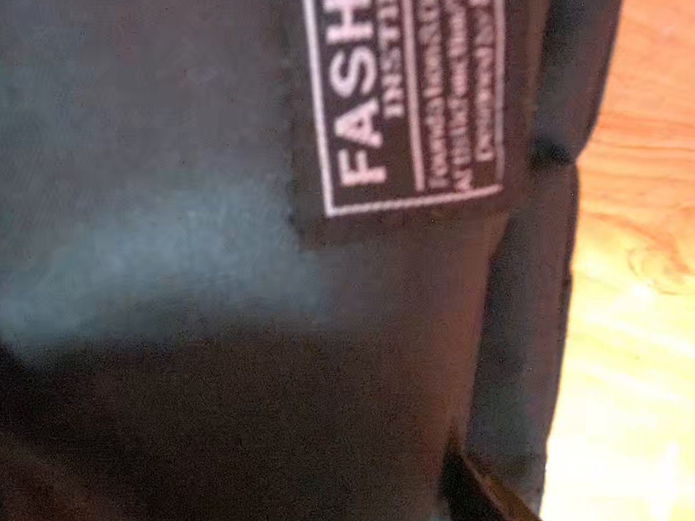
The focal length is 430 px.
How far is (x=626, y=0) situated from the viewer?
0.402 feet

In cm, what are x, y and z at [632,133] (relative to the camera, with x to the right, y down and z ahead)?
(8.0, -3.4, 13.3)

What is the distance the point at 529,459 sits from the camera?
14.9 cm

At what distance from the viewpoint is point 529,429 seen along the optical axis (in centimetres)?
14.6

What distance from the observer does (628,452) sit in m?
0.162

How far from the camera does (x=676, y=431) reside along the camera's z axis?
167mm

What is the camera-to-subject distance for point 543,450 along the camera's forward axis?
150 mm

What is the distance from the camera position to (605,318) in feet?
0.479

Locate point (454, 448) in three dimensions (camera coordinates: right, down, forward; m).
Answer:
(0.024, 0.041, 0.110)

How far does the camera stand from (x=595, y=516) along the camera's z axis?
0.165 meters

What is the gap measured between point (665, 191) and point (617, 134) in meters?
0.025

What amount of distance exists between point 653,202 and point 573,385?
0.057m

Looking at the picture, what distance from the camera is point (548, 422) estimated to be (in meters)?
0.148

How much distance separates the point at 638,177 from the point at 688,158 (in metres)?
0.017

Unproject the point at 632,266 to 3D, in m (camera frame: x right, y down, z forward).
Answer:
(0.085, 0.001, 0.144)
